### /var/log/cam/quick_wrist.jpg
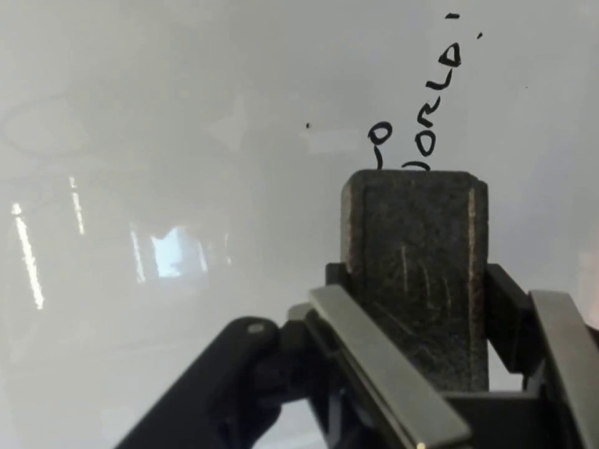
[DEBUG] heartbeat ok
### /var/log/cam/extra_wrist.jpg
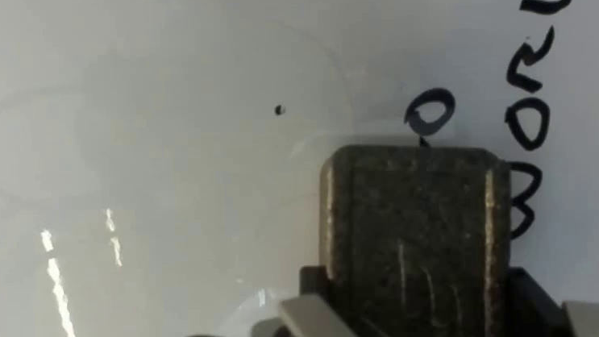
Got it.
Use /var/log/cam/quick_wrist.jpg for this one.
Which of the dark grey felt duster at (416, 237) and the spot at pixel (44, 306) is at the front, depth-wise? the dark grey felt duster at (416, 237)
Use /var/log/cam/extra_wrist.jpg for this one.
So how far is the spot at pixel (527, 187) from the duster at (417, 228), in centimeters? 6.1 centimetres
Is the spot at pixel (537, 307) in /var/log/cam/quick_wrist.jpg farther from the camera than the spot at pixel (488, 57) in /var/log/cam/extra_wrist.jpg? nope
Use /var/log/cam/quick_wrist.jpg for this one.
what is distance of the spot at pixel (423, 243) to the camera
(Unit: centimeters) 15.5 centimetres
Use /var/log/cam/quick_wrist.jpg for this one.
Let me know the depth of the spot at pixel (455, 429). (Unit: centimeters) 7.0 centimetres
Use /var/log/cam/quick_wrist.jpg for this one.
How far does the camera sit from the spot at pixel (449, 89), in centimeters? 29.2 centimetres
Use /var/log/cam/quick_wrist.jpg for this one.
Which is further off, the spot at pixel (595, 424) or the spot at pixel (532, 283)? the spot at pixel (532, 283)
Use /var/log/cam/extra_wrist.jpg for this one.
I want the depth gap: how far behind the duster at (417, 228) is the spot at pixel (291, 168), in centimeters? 2.7 centimetres
